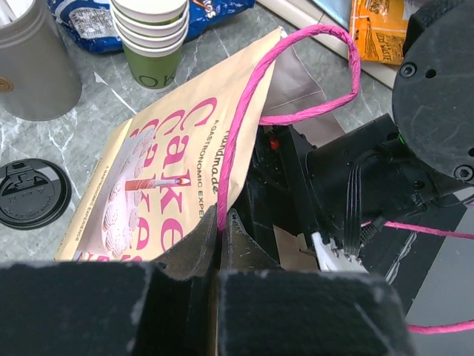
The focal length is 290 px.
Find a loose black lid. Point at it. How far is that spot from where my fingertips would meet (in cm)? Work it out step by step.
Where the fingertips would meet: pixel (224, 214), depth: about 14.9 cm
Loose black lid: pixel (29, 194), depth: about 34.7 cm
Ahead = object depth - fingertip depth = 34.7 - 14.9 = 19.8 cm
Right of the fingertips: about -24.3 cm
Down from the fingertips: about 0.0 cm
Distance = sqrt(ahead^2 + right^2 + down^2) = sqrt(19.8^2 + (-24.3)^2 + 0.0^2) = 31.3 cm
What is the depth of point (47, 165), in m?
0.36
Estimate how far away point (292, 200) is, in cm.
18.5
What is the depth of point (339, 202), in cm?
16.8
